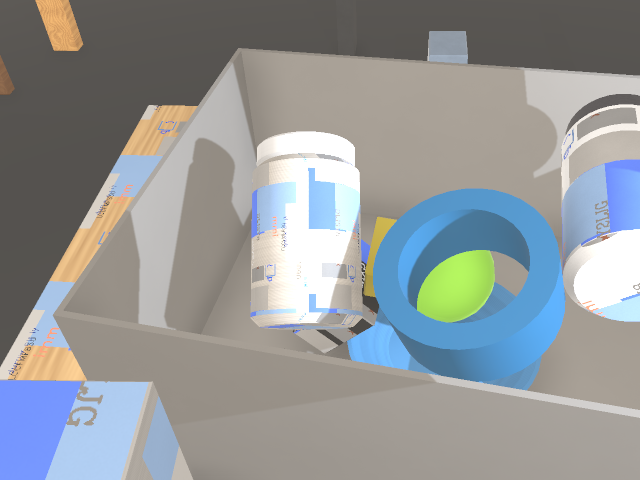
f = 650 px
Is the gap between the camera and pixel <253, 39> smaller than 2 metres?
A) Yes
B) No
=> B
For this image, determine the depth of the jar @ <306, 233>.
A) 0.89 metres
B) 0.41 metres
C) 1.93 metres
=> B
How far away does pixel <354, 38> sit from the point where this was shot?
A) 2.64 metres
B) 1.58 metres
=> A
Pixel <449, 241> and pixel <75, 174>: how much farther off is the second one?
A) 7.89 metres
B) 1.80 metres
C) 0.86 metres
D) 3.76 metres
=> B
What's the z-distance of pixel <233, 40> from the camera?
A) 4.58 metres
B) 2.86 metres
=> B
How far does pixel <339, 284> lie from the point of view of this shot?
A) 0.41 metres
B) 0.27 metres
=> A
Tell me if pixel <142, 294> is beyond 0.3 metres from the camera.
A) Yes
B) No
=> A
